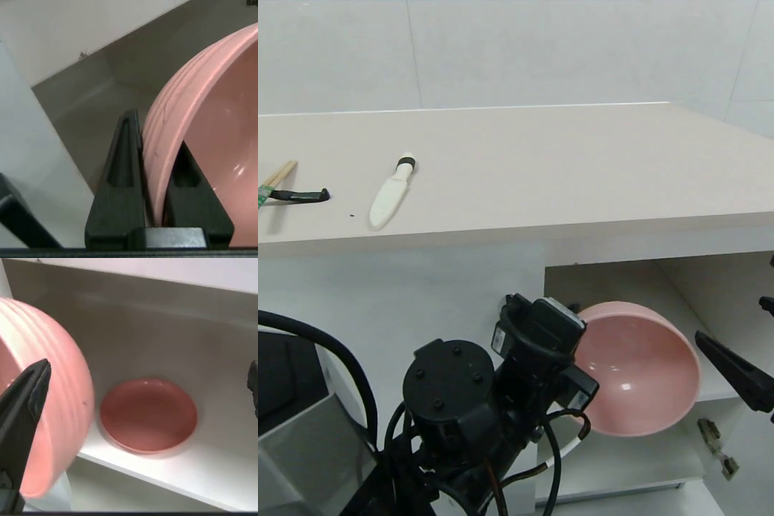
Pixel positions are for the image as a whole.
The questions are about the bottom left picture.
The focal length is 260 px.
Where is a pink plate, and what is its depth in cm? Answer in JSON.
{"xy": [148, 415], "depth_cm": 43.1}
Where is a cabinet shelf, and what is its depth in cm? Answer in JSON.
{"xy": [237, 461], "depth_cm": 36.6}
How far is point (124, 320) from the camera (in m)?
0.643
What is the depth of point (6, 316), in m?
0.157
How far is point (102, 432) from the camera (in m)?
0.416
